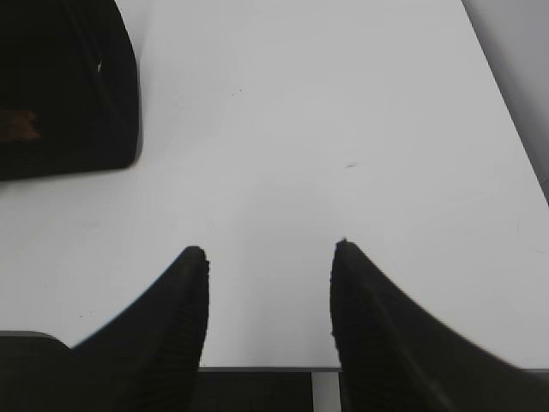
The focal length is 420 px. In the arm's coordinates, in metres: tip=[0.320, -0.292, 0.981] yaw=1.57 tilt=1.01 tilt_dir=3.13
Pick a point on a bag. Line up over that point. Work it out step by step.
Bag: pixel (69, 86)
Where the gripper would land: (260, 391)
Gap right in the picture ≈ -0.144 m
Gap up in the picture ≈ 0.196 m
Picture right, in the arm's axes = (cos(yaw), sin(yaw)) = (cos(1.57), sin(1.57)) = (0.001, 1.000)
Picture up, in the arm's axes = (-sin(yaw), cos(yaw)) = (-1.000, 0.001)
Move = gap right × picture right + gap up × picture up = -0.144 × (0.001, 1.000) + 0.196 × (-1.000, 0.001) = (-0.196, -0.144) m
Target = tip + move = (0.320, -0.292) + (-0.196, -0.144) = (0.124, -0.436) m
Distance to move = √((-0.196)² + (-0.144)²) = 0.243 m
Already lined up (within 0.02 m)? 0.243 ≥ 0.02, so no
